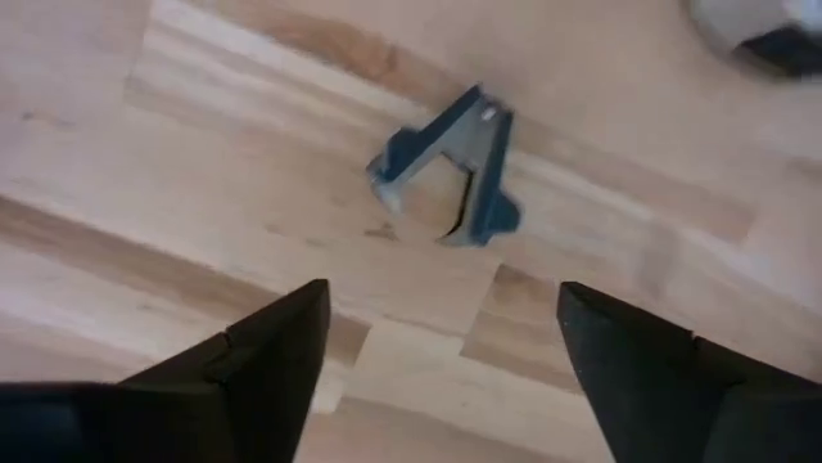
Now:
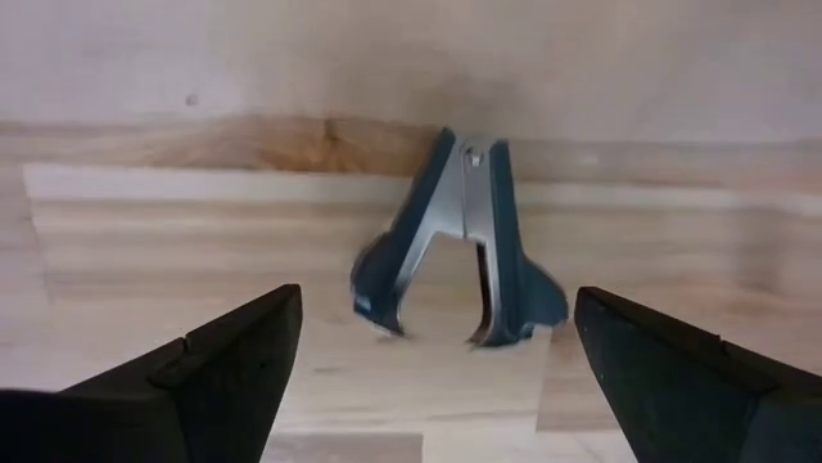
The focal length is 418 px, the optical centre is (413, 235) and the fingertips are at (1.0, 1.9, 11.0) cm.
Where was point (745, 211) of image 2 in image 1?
[652, 226]
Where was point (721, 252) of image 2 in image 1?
[629, 251]
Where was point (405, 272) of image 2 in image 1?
[408, 172]
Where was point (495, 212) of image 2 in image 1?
[489, 156]
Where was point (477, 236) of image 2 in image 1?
[471, 163]
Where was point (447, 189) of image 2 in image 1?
[461, 128]
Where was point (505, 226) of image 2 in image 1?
[492, 168]
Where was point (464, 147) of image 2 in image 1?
[484, 105]
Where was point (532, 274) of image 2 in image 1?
[501, 202]
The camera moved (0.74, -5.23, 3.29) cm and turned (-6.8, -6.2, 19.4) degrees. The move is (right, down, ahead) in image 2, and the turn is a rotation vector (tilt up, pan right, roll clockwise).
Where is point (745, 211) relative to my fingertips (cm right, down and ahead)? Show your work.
Same point in image 1: (652, 226)
Lens distortion: small
Corrected for the turn = (652, 226) rotated by (6.8, 6.2, -19.4) degrees = (694, 80)
Shift in y = 80 − 211 = -131 px
Pixels from centre = 80 − 235 = -155 px
Depth = (focal length × move down − pixels from centre × move ahead) ÷ shift = (418 × (-5.23) − (-155) × 3.29) ÷ (-131) = (-2186.14 − (-509.95)) ÷ (-131) = -1676.19 ÷ (-131) = 12.8 cm
Right of the camera = (x − centre x) × depth ÷ focal length = (745 − 413) × 12.8 ÷ 418 = 10.2 cm
Down from the camera = (y − centre y) × depth ÷ focal length = (211 − 235) × 12.8 ÷ 418 = -0.7 cm
Offset = (right, down, depth) − fingertips = (10.2, -0.7, 12.8) − (1.0, 1.9, 11.0) = (9.2, -2.6, 1.8) cm
Between the fingers? no
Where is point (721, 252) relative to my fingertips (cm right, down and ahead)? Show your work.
Same point in image 1: (629, 251)
Lens distortion: small
Corrected for the turn = (629, 251) rotated by (6.8, 6.2, -19.4) degrees = (676, 115)
Shift in y = 115 − 252 = -137 px
Pixels from centre = 115 − 235 = -120 px
Depth = (focal length × move down − pixels from centre × move ahead) ÷ shift = (418 × (-5.23) − (-120) × 3.29) ÷ (-137) = (-2186.14 − (-394.8)) ÷ (-137) = -1791.34 ÷ (-137) = 13.1 cm
Right of the camera ≈ 9.8 cm
Down from the camera ≈ 0.6 cm
Offset = (right, down, depth) − fingertips = (9.8, 0.6, 13.1) − (1.0, 1.9, 11.0) = (8.8, -1.3, 2.1) cm
Between the fingers? no
